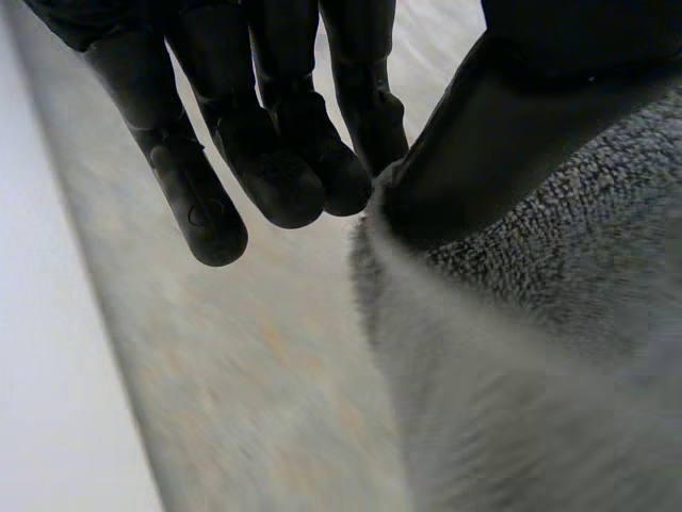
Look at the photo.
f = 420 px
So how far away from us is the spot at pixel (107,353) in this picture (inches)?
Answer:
27.3 in
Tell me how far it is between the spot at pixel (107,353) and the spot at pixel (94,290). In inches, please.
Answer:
4.5 in
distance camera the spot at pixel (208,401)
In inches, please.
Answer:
24.7 in
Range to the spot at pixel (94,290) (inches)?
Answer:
28.5 in
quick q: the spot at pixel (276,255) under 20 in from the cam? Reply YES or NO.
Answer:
NO
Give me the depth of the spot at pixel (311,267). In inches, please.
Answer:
26.5 in
